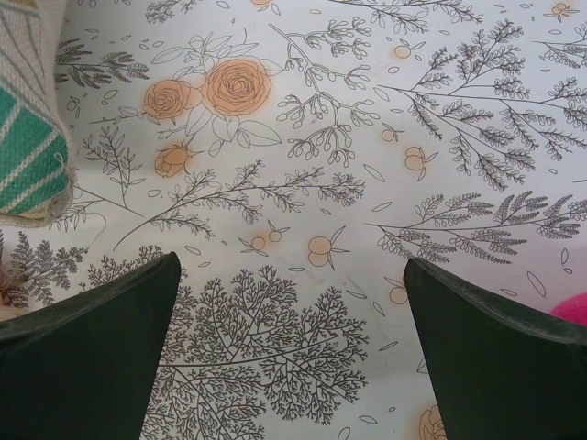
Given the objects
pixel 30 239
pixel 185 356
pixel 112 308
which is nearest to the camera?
pixel 112 308

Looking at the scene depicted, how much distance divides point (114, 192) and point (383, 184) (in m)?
0.143

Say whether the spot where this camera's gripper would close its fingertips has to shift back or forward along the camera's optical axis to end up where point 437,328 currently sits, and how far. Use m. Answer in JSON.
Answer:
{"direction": "back", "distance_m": 0.033}

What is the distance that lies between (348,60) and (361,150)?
5.8 centimetres

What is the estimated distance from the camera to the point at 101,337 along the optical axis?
0.091m

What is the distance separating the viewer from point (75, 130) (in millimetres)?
204

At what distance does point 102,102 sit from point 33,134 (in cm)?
9.7

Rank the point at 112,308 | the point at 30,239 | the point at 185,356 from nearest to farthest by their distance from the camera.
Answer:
the point at 112,308 → the point at 185,356 → the point at 30,239

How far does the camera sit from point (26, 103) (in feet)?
0.406

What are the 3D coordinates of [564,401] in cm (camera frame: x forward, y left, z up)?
(6.3, -4.8, -3.2)

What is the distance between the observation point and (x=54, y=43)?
15.7 cm

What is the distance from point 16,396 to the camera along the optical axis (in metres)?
0.065

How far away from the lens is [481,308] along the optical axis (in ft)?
0.298

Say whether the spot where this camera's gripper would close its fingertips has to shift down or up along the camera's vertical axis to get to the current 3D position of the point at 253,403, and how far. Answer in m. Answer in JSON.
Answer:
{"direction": "down", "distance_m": 0.063}

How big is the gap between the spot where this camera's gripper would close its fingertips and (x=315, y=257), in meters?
0.030

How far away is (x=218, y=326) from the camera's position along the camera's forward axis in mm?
170

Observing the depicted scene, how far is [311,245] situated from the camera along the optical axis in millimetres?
178

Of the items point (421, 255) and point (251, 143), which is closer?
point (421, 255)

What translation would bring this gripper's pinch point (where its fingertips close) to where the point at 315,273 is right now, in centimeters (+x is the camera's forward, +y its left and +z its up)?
(2.5, -1.2, -0.7)

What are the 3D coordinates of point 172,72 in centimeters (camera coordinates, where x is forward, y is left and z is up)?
(21.2, 7.2, 8.6)

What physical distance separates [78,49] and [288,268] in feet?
0.618

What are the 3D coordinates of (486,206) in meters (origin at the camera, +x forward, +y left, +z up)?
(0.178, -0.095, 0.006)

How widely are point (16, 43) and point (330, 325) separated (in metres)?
0.166

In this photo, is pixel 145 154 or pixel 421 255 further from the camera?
pixel 145 154

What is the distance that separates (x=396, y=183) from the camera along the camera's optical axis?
0.605 feet

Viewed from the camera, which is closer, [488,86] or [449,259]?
[449,259]

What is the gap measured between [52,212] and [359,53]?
174 mm
